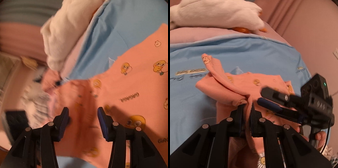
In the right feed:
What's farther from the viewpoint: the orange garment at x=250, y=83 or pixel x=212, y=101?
The orange garment at x=250, y=83.
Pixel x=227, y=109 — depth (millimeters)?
About 127mm.
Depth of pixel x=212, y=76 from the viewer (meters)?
About 0.106m.
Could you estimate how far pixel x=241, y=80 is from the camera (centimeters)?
About 22.8cm.
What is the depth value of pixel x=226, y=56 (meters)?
About 0.262m.
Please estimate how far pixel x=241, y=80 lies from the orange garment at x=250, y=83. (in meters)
About 0.030m.
